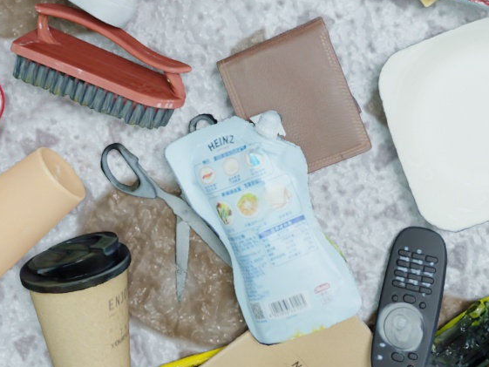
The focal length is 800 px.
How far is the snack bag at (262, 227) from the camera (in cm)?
66.6
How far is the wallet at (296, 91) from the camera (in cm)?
68.5
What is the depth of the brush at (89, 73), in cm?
67.6
